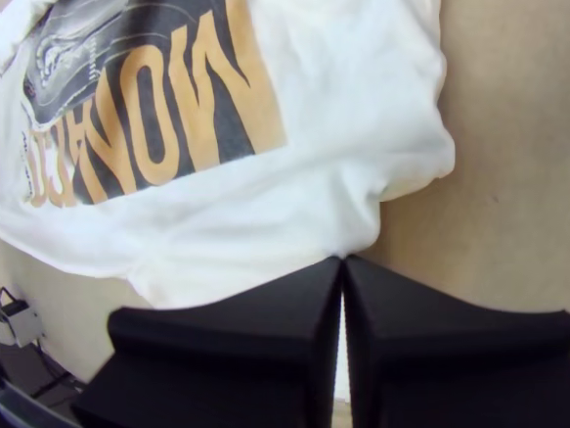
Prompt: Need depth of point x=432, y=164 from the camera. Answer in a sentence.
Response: Point x=432, y=164 has a depth from the camera of 5.9 in.

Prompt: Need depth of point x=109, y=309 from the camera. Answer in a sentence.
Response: Point x=109, y=309 has a depth from the camera of 12.4 in.

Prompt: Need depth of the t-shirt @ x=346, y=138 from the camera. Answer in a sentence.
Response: The t-shirt @ x=346, y=138 has a depth from the camera of 6.6 in.

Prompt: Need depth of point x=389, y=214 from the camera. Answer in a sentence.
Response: Point x=389, y=214 has a depth from the camera of 7.0 in.

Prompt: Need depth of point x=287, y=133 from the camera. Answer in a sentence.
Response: Point x=287, y=133 has a depth from the camera of 7.5 in.

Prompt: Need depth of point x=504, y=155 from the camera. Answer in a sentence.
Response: Point x=504, y=155 has a depth from the camera of 5.8 in.

